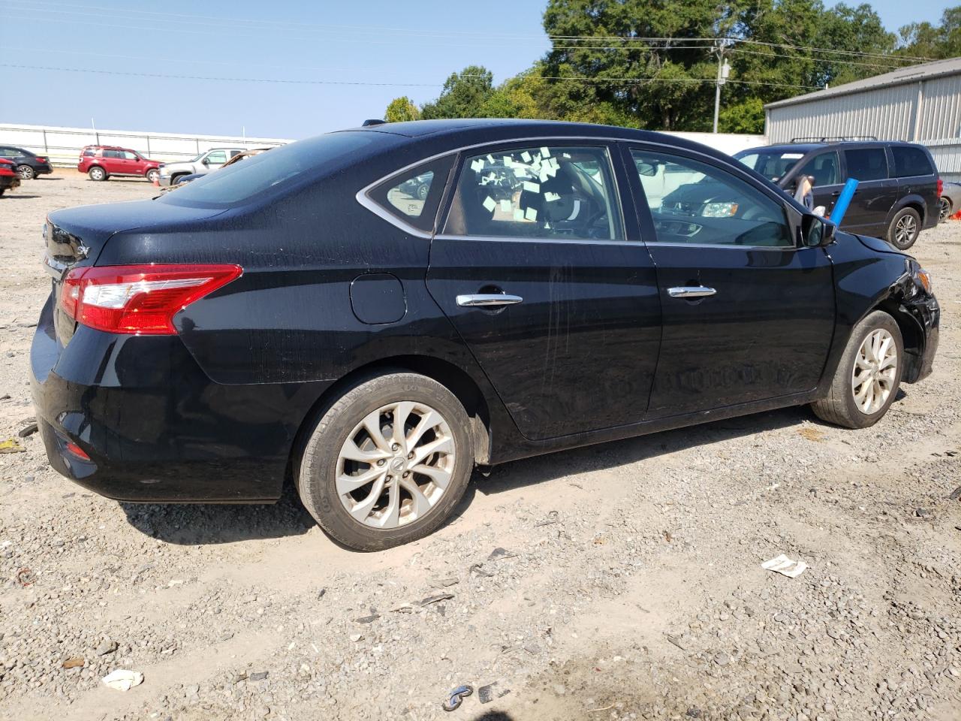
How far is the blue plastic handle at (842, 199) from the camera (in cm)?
603.1
